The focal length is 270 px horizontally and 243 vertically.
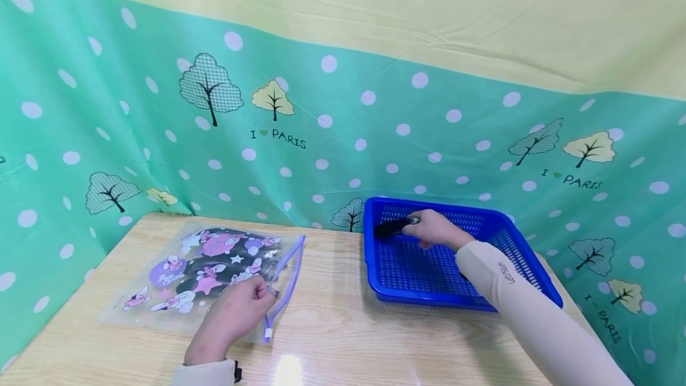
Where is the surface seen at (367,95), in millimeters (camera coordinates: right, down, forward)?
(42, -191, 481)

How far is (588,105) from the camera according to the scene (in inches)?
19.03

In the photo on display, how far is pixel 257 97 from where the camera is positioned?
1.547 feet

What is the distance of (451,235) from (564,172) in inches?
12.35

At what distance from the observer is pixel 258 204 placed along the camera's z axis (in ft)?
2.044

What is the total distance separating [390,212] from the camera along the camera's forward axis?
667 mm

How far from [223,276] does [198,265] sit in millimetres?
62

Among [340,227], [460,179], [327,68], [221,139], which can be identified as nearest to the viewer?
[327,68]

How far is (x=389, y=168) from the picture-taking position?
589 mm

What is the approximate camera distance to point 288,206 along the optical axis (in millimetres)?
637

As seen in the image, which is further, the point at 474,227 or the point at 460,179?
the point at 474,227

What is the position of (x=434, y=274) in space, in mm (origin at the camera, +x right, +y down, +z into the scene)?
(204, 199, 611)

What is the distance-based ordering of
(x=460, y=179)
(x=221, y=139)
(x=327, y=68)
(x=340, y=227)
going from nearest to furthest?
(x=327, y=68) → (x=221, y=139) → (x=460, y=179) → (x=340, y=227)

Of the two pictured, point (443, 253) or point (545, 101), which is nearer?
point (545, 101)

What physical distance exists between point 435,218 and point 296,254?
0.293 meters

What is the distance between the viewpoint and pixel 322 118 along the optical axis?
47.7 centimetres

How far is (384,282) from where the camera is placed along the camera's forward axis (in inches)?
22.80

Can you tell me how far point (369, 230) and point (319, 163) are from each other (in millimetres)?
180

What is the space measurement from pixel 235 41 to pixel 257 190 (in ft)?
0.987

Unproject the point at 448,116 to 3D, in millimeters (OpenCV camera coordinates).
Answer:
(190, -152, 491)

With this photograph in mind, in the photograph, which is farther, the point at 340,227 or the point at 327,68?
the point at 340,227

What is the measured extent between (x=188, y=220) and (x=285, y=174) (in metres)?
0.281

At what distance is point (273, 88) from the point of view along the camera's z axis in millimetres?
459
